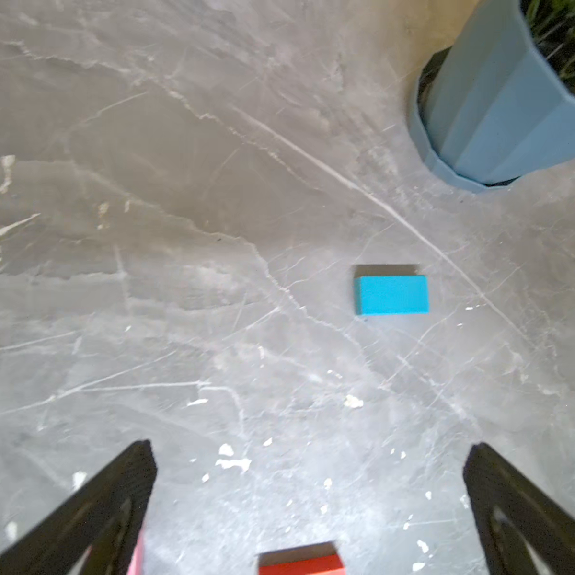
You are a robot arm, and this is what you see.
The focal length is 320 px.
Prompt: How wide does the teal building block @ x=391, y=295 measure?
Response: Approximately 2.9 cm.

